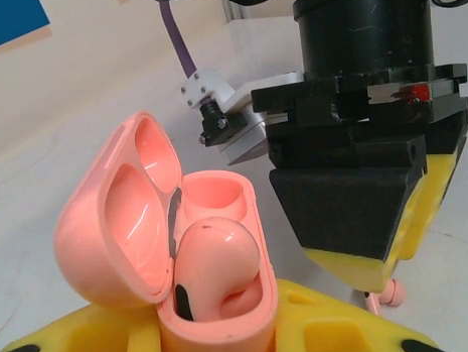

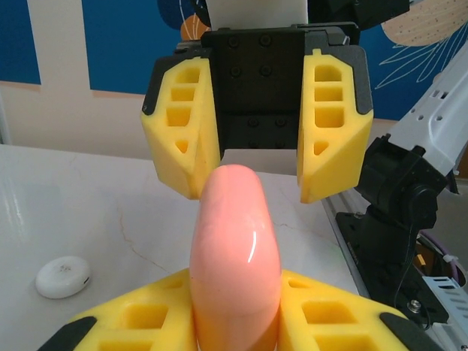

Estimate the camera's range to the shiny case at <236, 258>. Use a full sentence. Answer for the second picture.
The estimated depth of the shiny case at <236, 258> from the camera is 61 millimeters.
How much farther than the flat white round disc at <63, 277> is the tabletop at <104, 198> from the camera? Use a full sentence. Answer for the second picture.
The depth offset of the tabletop at <104, 198> relative to the flat white round disc at <63, 277> is 183 millimeters.
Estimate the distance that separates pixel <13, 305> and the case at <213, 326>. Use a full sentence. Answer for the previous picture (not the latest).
Between pixel <13, 305> and the case at <213, 326>, the distance is 281 millimeters.
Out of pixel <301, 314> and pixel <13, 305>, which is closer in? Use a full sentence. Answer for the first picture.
Of pixel <301, 314> and pixel <13, 305>, the lower depth value goes to pixel <301, 314>.
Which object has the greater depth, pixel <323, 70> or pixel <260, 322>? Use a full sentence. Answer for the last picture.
Of the pair pixel <323, 70> and pixel <260, 322>, the one farther out is pixel <323, 70>.
